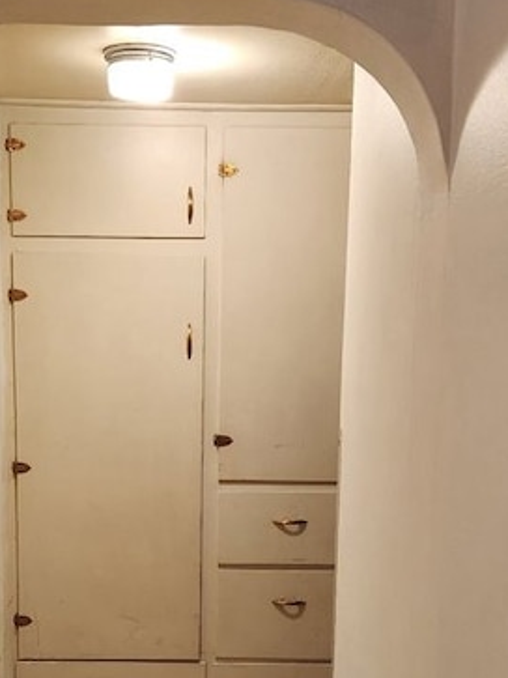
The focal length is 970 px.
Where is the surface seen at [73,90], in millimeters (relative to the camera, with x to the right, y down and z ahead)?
(-553, -742, 3032)

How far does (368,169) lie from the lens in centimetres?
210

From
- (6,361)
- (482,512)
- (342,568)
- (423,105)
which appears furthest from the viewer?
(6,361)

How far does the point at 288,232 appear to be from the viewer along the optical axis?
3237mm

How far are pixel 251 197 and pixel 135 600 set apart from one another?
139 centimetres

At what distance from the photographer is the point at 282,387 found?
324 centimetres

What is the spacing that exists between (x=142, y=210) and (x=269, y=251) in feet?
1.41

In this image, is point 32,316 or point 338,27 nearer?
point 338,27

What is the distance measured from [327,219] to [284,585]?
1.22 meters

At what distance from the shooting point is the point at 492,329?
4.01 feet

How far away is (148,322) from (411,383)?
66.5 inches

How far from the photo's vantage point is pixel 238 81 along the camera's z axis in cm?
293

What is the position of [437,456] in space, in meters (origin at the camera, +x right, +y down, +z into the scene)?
(0.27, 0.18, 1.44)

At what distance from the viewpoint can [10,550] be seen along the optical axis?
10.3ft

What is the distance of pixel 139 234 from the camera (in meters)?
3.19

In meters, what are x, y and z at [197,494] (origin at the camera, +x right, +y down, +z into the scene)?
(-0.19, 0.52, 3.21)

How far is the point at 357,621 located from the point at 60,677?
157 cm

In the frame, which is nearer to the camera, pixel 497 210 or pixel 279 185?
pixel 497 210

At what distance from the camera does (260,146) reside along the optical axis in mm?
3228

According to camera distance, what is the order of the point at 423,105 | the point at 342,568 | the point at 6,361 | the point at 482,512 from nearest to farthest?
1. the point at 482,512
2. the point at 423,105
3. the point at 342,568
4. the point at 6,361

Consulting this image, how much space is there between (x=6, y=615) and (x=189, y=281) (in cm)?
128

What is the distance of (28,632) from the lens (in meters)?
3.16

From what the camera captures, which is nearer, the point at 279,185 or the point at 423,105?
the point at 423,105
